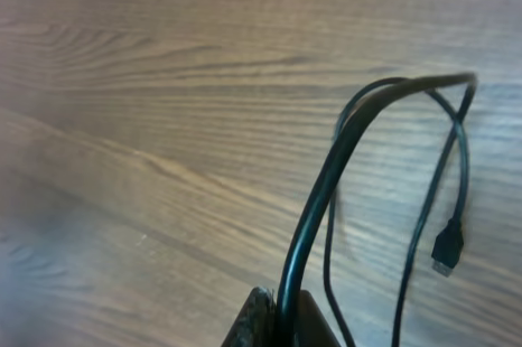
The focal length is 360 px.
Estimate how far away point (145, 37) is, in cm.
38.6
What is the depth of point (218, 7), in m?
0.346
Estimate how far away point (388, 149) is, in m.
0.274
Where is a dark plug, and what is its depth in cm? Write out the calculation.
Location: (448, 241)
Endpoints: (440, 273), (456, 219)
Size in pixels = sqrt((456 - 440)^2 + (273 - 219)^2) = 56 px
Physical size: about 4.0 cm
Depth = focal length * physical size / size in pixels = 360 * 4.0 / 56 = 25.7 cm
